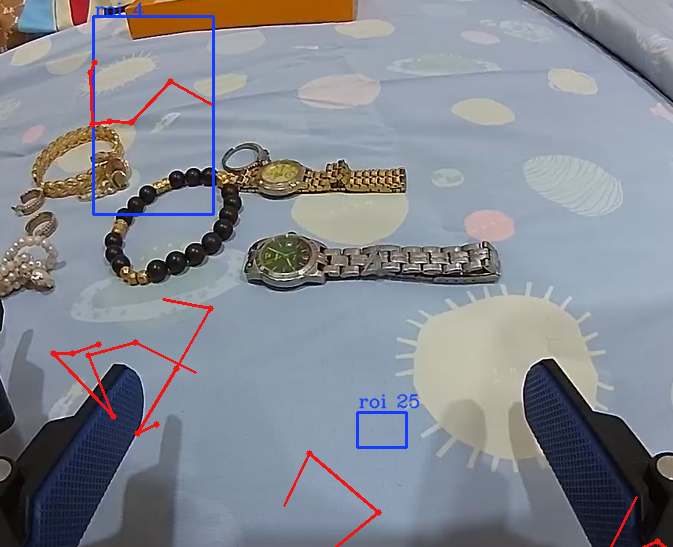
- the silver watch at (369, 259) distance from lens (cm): 17.1
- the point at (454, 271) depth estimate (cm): 16.4
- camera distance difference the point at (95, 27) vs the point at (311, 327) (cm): 25.7
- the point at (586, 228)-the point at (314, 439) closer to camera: point at (314, 439)
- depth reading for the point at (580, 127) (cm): 23.0
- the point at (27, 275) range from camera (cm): 17.3
